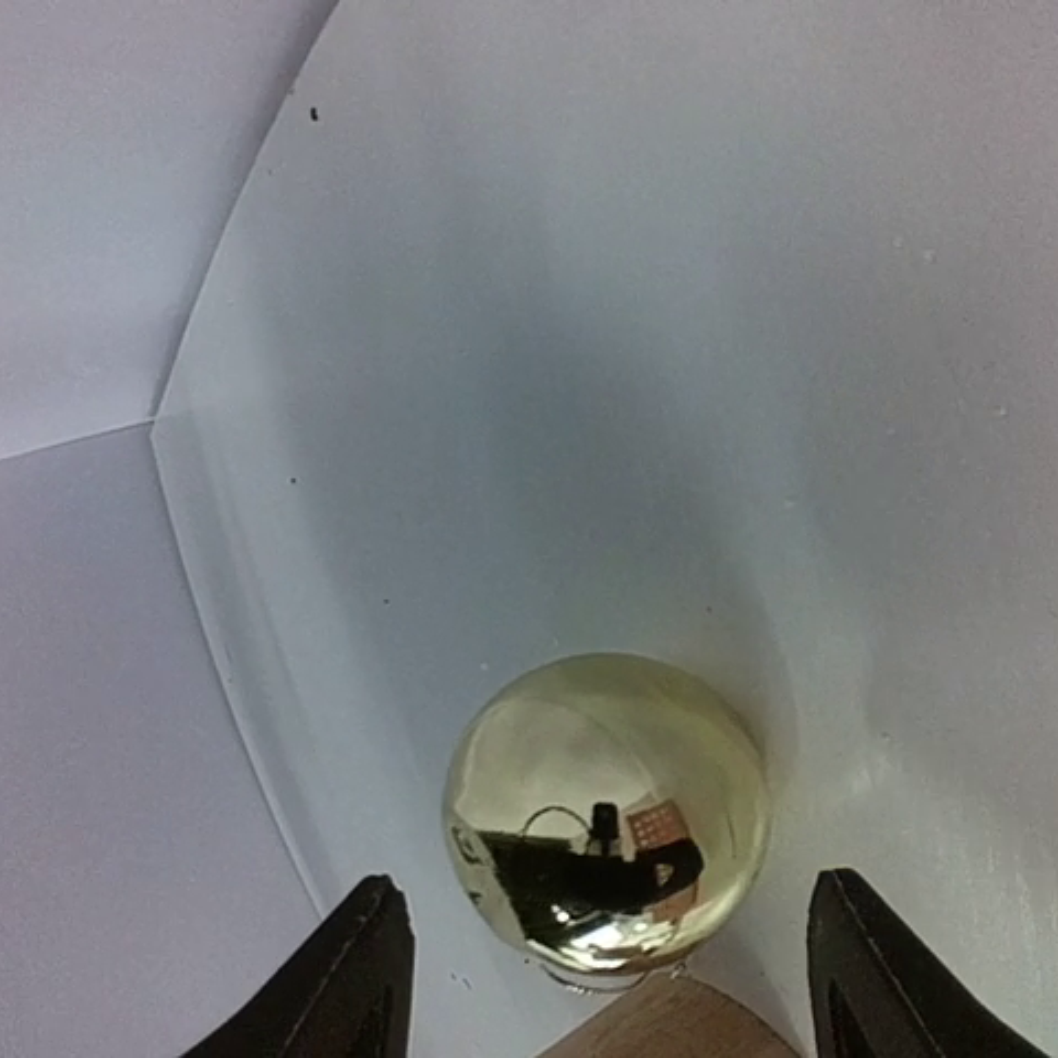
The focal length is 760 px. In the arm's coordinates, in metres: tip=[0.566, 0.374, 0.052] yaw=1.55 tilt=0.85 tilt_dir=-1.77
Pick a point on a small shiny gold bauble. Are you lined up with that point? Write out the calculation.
Small shiny gold bauble: at (609, 792)
Going straight down, the gripper lands at: (704, 853)
Error right in the picture ≈ -0.012 m
Error up in the picture ≈ 0.009 m
Picture right, in the arm's axes = (cos(yaw), sin(yaw)) = (cos(1.55), sin(1.55)) = (0.021, 1.000)
Picture up, in the arm's axes = (-sin(yaw), cos(yaw)) = (-1.000, 0.021)
Move = error right × picture right + error up × picture up = -0.012 × (0.021, 1.000) + 0.009 × (-1.000, 0.021) = (-0.009, -0.012) m
New position = tip + move = (0.566, 0.374) + (-0.009, -0.012) = (0.557, 0.362) m
Length of the move = √((-0.009)² + (-0.012)²) = 0.015 m
Lined up (within 0.02 m)? 0.015 < 0.02, so yes
